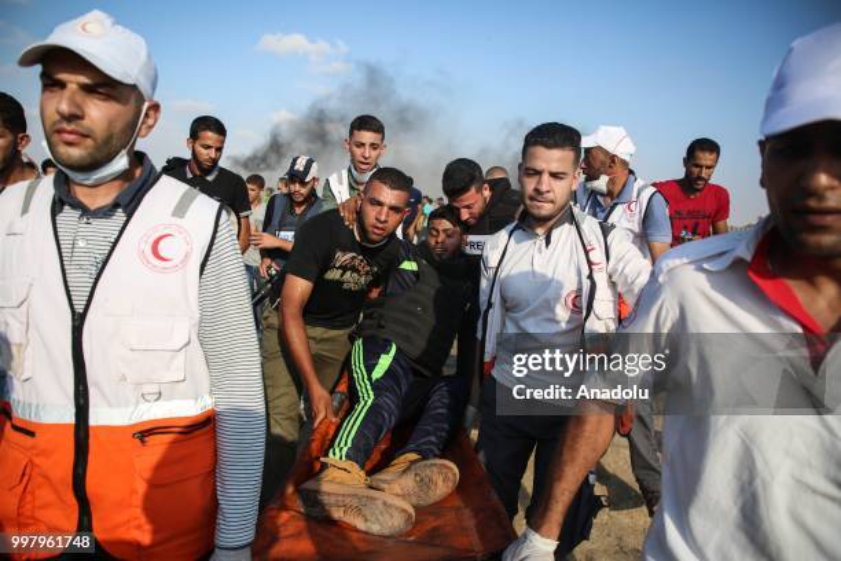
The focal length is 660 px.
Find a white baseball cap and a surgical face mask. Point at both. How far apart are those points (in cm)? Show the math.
White baseball cap: pixel (102, 50), depth: about 109.0 cm
Surgical face mask: pixel (103, 168), depth: about 114.4 cm
Difference in the image plane: about 18.7 cm
Depth difference = 114.4 - 109.0 = 5.4 cm
Straight-line distance = sqrt(difference in the image plane^2 + depth difference^2) = sqrt(18.7^2 + 5.4^2) = 19.5 cm
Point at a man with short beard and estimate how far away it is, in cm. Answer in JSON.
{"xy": [547, 312], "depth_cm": 184.1}
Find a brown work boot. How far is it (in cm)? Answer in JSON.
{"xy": [353, 501], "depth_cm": 161.4}
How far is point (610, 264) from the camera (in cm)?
183.5
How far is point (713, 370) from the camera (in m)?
0.993
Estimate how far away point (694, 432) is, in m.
1.007
